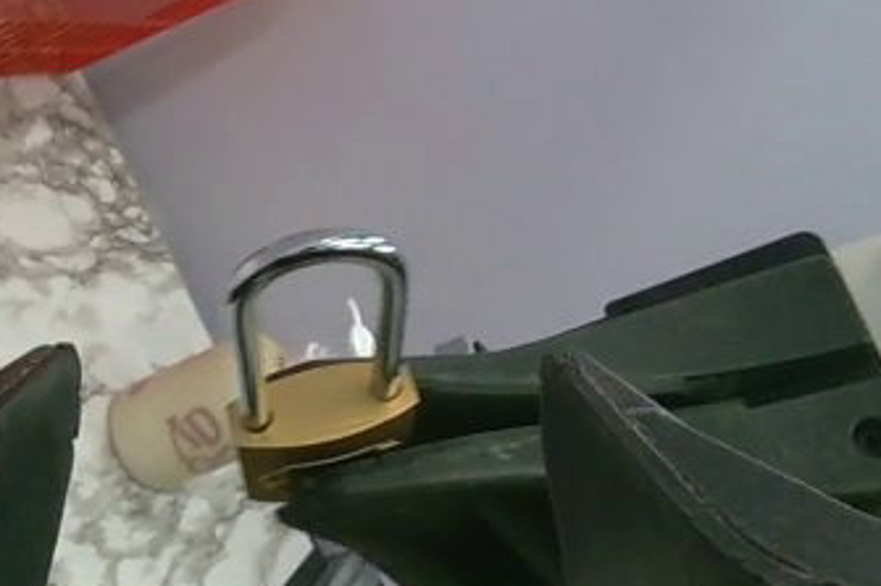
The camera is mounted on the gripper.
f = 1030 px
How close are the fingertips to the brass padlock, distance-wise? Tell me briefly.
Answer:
From the fingertips, the distance to the brass padlock comes to 0.8 inches.
